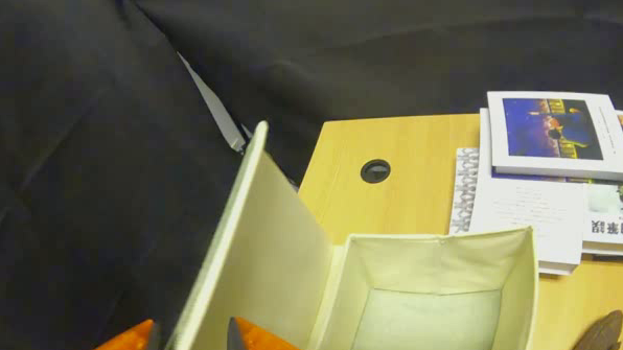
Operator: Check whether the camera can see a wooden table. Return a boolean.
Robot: True
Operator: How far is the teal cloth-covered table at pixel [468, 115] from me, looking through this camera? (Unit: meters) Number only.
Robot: Teal cloth-covered table not found
